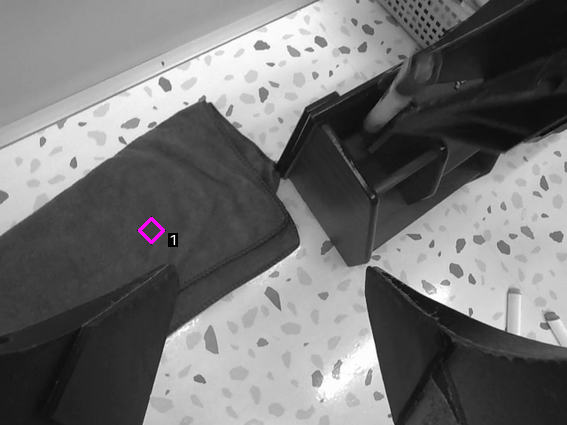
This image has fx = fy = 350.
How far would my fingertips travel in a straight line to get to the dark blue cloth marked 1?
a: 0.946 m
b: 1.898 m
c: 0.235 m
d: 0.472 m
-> c
